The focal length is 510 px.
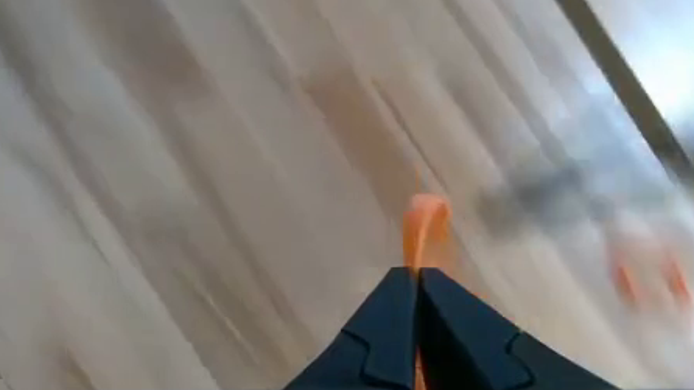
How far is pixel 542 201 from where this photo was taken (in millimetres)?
357

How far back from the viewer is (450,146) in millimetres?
343

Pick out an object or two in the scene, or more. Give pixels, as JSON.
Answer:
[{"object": "thin orange band", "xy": [424, 222]}]

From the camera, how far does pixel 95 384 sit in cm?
24.1

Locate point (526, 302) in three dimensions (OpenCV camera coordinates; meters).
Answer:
(0.121, 0.072, 0.331)

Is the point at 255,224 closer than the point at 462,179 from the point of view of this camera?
Yes

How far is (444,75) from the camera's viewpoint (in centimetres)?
35.7

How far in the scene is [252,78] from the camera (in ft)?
1.010

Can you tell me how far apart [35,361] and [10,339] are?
0.58 inches

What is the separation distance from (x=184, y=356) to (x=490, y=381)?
0.227 metres

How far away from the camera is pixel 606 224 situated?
1.223 feet

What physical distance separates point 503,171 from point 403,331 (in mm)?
299

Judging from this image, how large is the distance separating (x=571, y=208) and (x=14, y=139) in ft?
1.146

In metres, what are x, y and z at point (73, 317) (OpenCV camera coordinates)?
(-0.129, 0.058, 0.245)

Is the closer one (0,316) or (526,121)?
(0,316)

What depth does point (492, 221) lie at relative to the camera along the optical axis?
33.9 cm

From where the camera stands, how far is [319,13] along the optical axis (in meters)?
0.336

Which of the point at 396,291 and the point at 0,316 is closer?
the point at 396,291
